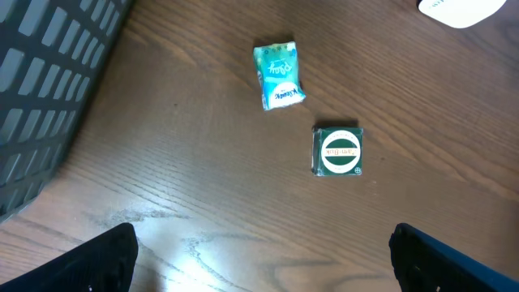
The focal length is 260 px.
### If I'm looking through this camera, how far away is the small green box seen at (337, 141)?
13.5 in.

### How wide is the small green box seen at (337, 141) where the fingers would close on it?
2.6 in.

